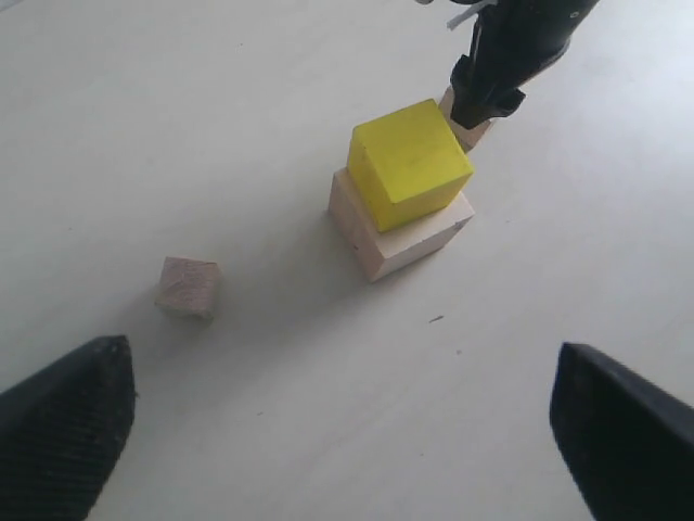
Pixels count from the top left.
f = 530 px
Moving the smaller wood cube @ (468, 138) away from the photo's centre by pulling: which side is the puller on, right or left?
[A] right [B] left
[A]

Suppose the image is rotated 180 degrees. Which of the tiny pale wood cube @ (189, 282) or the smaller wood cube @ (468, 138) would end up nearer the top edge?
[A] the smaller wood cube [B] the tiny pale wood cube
[B]

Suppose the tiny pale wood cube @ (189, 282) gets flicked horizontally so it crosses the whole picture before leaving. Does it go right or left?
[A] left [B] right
[B]

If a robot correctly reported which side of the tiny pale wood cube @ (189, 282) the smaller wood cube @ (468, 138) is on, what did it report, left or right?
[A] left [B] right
[B]

